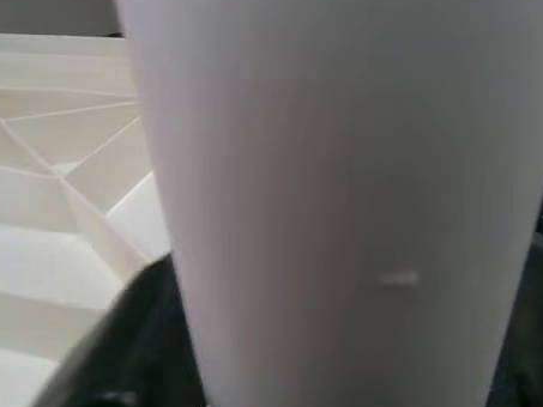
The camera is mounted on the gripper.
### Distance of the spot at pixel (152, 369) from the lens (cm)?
The depth is 6.1 cm.

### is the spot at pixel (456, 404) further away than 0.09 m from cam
no

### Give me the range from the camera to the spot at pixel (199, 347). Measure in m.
It's about 0.064 m away.

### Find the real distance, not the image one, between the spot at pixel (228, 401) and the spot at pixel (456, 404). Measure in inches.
Estimated: 1.1 in.

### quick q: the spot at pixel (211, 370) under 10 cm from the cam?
yes

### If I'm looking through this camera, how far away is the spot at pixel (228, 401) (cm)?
Roughly 6.2 cm.

